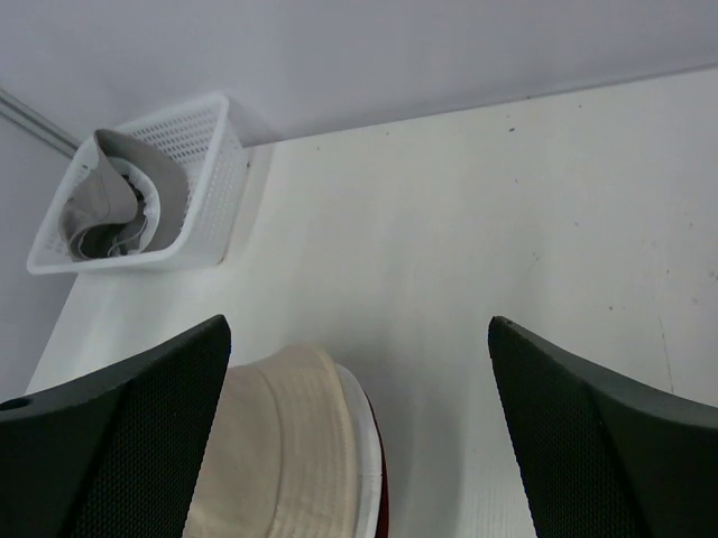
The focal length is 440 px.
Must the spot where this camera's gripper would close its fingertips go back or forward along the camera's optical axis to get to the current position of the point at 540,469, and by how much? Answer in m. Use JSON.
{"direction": "back", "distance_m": 0.044}

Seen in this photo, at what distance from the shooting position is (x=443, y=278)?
0.47 m

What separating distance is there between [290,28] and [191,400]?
1.621ft

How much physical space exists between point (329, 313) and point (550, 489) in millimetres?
426

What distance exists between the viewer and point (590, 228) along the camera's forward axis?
42.7 centimetres

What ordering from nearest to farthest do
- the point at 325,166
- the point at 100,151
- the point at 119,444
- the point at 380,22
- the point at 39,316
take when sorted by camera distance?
the point at 119,444
the point at 380,22
the point at 325,166
the point at 100,151
the point at 39,316

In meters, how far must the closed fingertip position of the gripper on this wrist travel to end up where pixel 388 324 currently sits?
0.33

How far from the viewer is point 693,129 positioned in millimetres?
423

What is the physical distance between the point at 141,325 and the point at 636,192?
660 mm

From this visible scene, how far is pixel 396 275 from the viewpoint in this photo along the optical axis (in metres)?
0.50

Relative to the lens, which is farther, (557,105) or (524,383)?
(557,105)

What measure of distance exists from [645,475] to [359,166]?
0.56 metres

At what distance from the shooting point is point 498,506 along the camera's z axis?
365 mm

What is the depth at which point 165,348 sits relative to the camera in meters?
0.11

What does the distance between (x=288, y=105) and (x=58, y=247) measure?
437 millimetres

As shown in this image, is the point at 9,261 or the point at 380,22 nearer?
the point at 380,22

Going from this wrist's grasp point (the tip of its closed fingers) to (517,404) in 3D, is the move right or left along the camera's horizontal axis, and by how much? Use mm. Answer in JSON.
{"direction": "right", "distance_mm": 44}

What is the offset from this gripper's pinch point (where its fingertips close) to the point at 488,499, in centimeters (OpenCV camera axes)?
(10.7, 17.7, 22.1)

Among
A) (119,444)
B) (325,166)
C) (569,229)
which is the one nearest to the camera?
(119,444)

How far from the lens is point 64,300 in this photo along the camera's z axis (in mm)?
816

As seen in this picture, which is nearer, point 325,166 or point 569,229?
point 569,229

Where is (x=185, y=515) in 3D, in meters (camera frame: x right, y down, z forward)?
(-0.047, 0.063, 0.113)

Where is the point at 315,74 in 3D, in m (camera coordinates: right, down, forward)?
(-0.061, -0.251, 0.554)

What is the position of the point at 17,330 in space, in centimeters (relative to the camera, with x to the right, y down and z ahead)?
(-59.9, 10.0, 74.9)

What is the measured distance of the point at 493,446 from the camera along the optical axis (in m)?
0.39

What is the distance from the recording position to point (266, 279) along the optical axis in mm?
583

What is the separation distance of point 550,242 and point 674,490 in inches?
16.06
